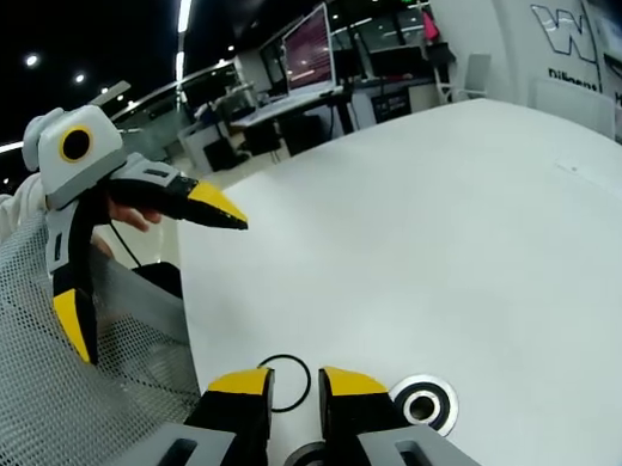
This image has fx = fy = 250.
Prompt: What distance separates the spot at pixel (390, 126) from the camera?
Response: approximately 0.579 metres

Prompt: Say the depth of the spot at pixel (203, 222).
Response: approximately 0.170 metres

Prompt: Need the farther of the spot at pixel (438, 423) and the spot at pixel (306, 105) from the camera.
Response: the spot at pixel (306, 105)

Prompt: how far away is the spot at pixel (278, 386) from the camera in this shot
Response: approximately 0.145 metres

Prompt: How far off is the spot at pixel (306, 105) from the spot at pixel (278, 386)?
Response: approximately 0.593 metres

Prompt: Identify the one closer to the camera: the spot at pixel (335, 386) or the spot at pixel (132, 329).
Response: the spot at pixel (335, 386)

